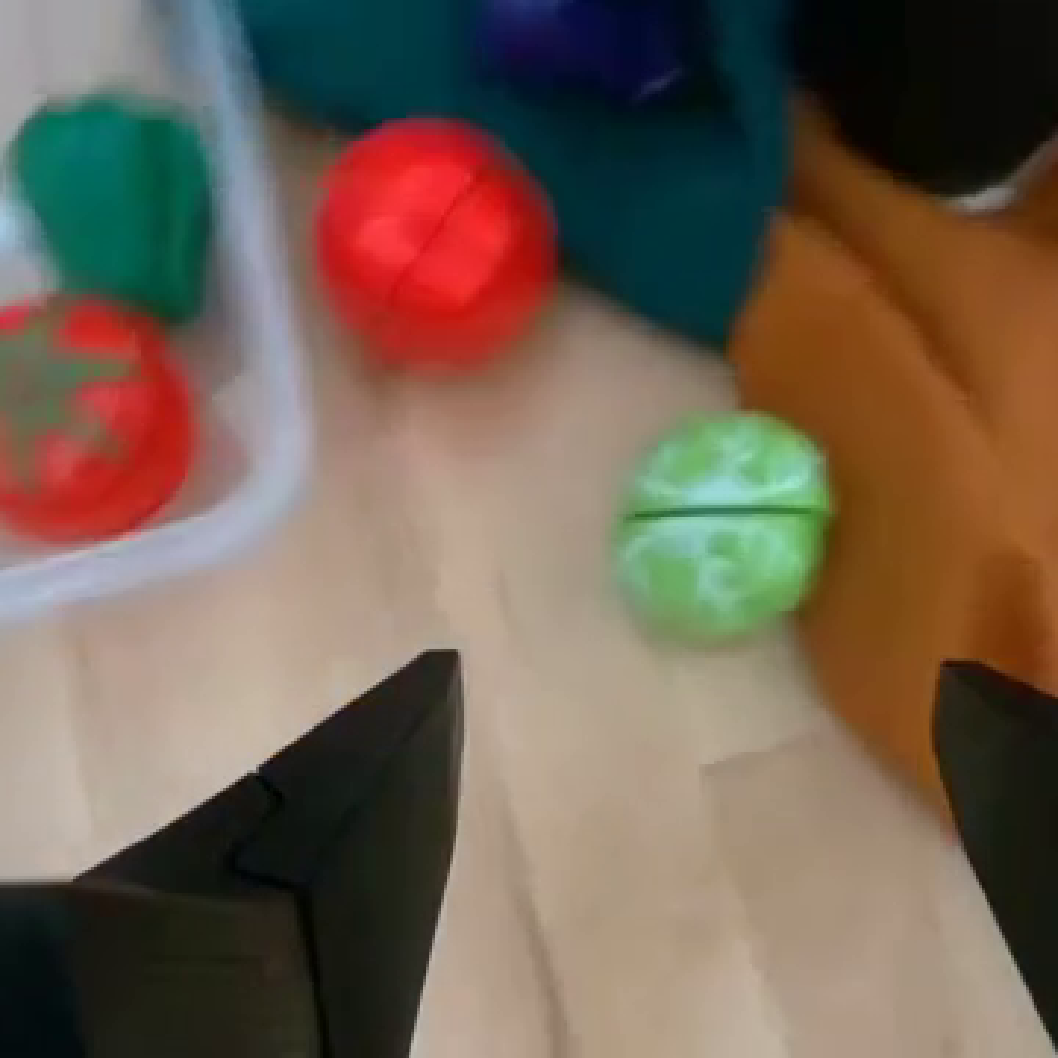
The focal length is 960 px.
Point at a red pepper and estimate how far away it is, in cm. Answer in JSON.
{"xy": [439, 236], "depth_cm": 20.8}
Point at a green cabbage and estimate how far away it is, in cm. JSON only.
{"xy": [727, 524], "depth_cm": 20.5}
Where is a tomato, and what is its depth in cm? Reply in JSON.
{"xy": [63, 415], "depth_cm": 19.6}
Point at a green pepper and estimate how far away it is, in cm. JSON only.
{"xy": [116, 183], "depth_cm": 21.7}
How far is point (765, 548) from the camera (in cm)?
20.5
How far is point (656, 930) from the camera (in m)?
0.222
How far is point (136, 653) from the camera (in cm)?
23.2
